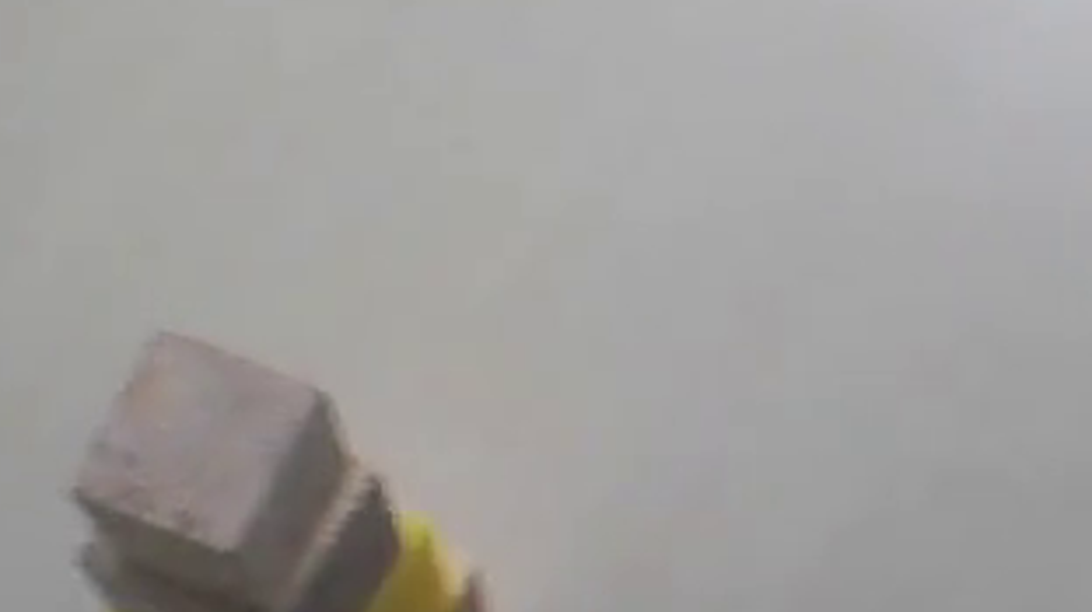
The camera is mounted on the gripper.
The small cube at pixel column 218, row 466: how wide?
about 51 mm

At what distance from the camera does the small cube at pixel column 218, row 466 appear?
about 340 mm

